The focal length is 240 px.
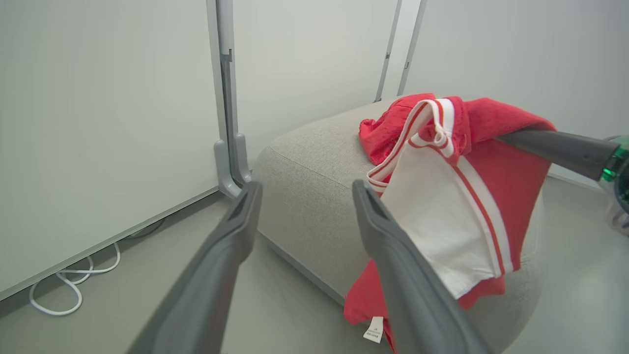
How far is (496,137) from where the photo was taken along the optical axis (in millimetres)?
171

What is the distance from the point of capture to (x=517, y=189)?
0.17m

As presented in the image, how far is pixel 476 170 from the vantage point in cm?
18.8

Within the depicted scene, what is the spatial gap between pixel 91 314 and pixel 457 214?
29.25 inches

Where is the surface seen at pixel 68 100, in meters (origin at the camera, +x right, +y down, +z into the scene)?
(-0.474, -0.135, 0.437)

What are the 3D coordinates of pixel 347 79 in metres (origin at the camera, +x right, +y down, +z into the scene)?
(0.165, -0.446, 1.182)

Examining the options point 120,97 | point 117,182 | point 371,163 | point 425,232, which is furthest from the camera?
point 117,182

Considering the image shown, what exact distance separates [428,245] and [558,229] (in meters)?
1.06

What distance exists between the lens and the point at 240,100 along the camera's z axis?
76.4 centimetres

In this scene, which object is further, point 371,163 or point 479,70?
point 479,70

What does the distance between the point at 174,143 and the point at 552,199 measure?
4.980 ft

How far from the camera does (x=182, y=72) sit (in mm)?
592

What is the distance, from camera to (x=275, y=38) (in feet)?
2.52

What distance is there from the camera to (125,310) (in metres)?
0.52

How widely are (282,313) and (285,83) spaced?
73.5 centimetres

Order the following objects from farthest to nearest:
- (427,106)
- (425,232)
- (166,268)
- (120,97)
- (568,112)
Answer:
(568,112) → (166,268) → (120,97) → (425,232) → (427,106)

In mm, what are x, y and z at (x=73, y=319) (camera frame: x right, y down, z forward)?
(-528, 328, 487)

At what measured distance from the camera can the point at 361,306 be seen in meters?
0.33

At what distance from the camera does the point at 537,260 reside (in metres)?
0.32

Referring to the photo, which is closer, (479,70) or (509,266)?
(509,266)

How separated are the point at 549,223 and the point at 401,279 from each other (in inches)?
48.10

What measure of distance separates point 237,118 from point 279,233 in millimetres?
433

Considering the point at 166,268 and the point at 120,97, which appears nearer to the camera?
the point at 120,97
